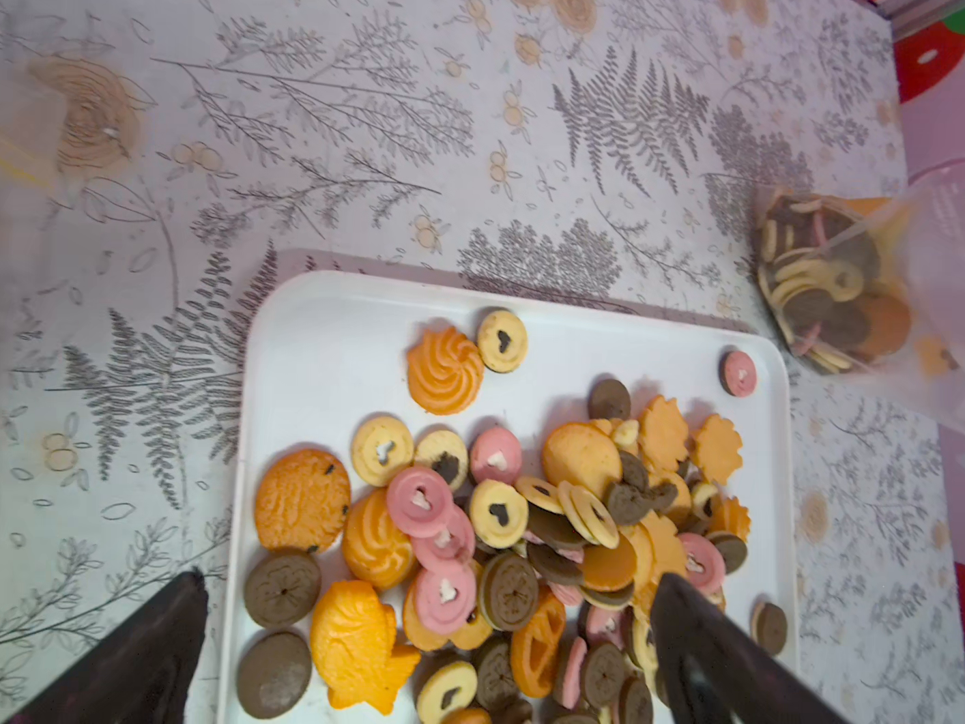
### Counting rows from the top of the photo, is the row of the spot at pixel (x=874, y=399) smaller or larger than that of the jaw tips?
smaller

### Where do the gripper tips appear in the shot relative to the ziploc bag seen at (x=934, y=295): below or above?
below

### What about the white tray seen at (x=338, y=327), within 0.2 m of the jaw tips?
yes

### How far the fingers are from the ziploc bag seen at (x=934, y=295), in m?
roughly 0.361 m

